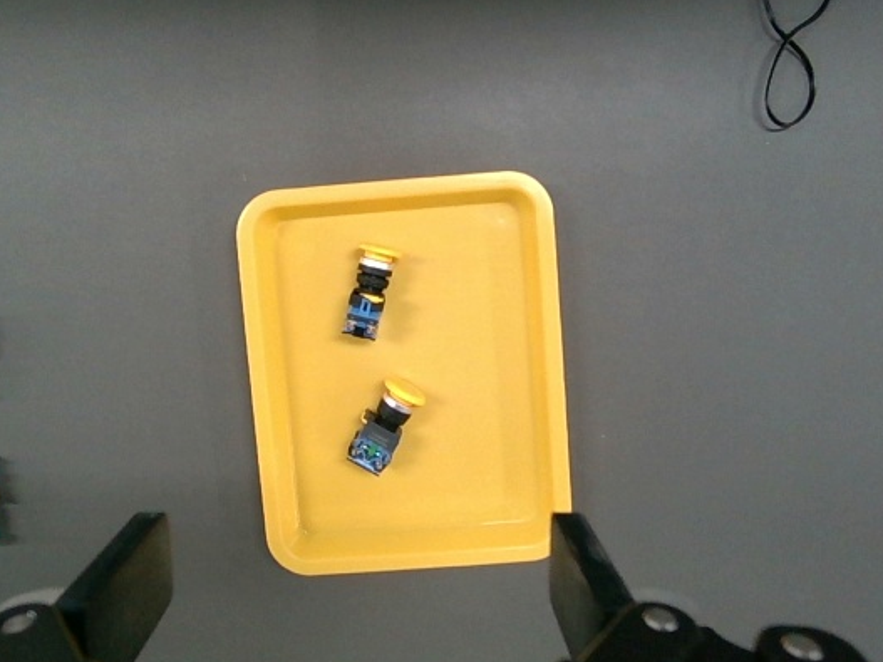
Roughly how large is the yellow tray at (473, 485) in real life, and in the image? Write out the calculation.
Real size ≈ 33.2 cm
Opposite edges: (391, 182), (422, 568)
Size in pixels = sqrt((422 - 391)^2 + (568 - 182)^2) = 387 px
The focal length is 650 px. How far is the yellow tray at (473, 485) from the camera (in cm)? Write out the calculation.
Depth = focal length * real size / size in pixels = 650 * 33.2 / 387 = 55.8 cm
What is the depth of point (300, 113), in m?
0.56
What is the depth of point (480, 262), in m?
0.57
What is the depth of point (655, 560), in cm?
58.2
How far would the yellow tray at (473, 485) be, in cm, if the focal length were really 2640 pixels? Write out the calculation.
Depth = focal length * real size / size in pixels = 2640 * 33.2 / 387 = 226.5 cm
